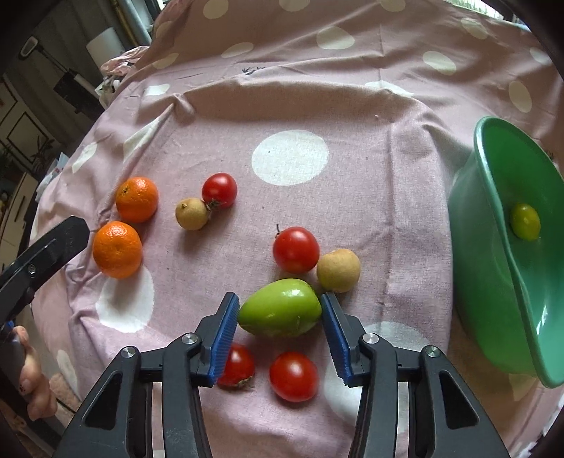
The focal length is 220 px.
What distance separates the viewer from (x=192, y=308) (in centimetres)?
14.2

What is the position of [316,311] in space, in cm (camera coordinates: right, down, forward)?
(1.9, 3.7, 11.0)

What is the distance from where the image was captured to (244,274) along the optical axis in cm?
14.7

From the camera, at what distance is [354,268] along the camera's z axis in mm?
119

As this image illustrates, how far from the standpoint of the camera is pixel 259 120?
20.6 centimetres

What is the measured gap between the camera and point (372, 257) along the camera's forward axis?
131mm

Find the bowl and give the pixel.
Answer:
(494, 282)

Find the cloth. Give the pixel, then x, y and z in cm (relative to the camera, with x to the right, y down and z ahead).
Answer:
[353, 106], at (7.2, -13.4, 17.7)

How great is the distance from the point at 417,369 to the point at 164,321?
0.162 m

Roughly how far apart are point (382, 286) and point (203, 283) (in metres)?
0.121

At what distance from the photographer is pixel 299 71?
22.1 cm

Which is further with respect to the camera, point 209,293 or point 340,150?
point 340,150

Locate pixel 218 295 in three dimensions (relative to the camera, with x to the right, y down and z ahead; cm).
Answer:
(-4.3, 3.7, 14.3)

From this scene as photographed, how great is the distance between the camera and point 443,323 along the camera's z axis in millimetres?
87

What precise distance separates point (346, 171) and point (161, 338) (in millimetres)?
197

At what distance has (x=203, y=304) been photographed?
14.2cm

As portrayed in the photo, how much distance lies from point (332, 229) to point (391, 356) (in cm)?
9.9

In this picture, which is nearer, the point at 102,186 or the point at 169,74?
the point at 102,186

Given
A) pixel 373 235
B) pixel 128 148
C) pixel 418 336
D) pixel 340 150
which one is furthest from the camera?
pixel 128 148
